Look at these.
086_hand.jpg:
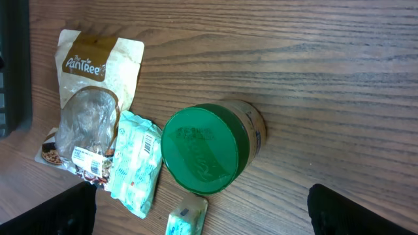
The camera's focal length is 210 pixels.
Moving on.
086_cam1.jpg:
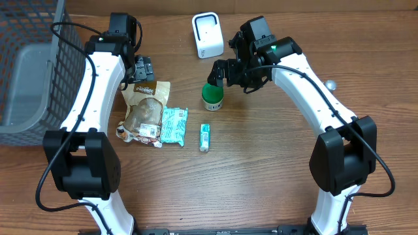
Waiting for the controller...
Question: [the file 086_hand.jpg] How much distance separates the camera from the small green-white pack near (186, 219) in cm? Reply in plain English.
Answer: Measured from the camera, the small green-white pack near (186, 219) is 21.8 centimetres away.

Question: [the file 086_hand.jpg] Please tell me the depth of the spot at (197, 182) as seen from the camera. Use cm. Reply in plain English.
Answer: The distance between the lens and the spot at (197, 182) is 15.8 centimetres.

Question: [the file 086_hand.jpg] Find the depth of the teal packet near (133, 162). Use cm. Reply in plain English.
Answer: From where the picture was taken, the teal packet near (133, 162) is about 27.8 centimetres away.

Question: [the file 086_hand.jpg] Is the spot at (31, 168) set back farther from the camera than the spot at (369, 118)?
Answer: yes

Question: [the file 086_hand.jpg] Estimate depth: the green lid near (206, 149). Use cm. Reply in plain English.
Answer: From the lens, the green lid near (206, 149) is about 15.1 centimetres away.

